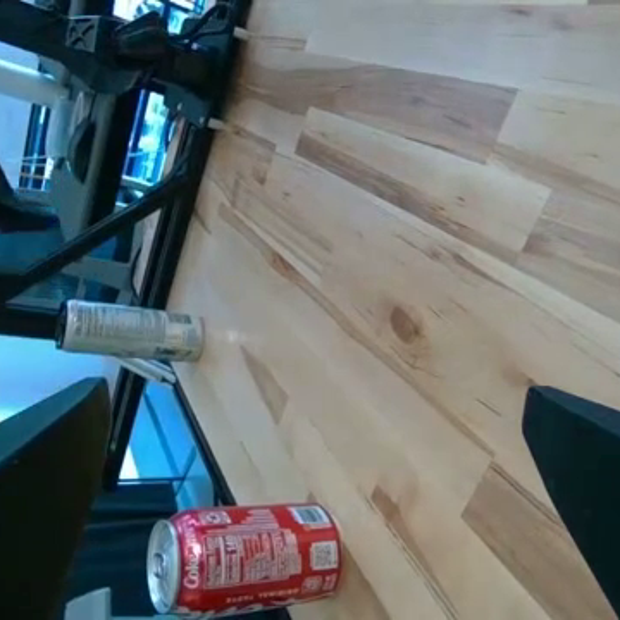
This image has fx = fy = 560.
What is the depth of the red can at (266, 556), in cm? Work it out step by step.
True size ≈ 12.8 cm
Opposite edges: (149, 568), (339, 550)
Size in the image = √((339 - 149)² + (568 - 550)²) = 191 px
Distance from the camera = focal length × true size / size in the image = 560 × 12.8 / 191 = 37.5 cm
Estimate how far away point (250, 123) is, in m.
0.62
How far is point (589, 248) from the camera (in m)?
0.26
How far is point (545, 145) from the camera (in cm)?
29.0
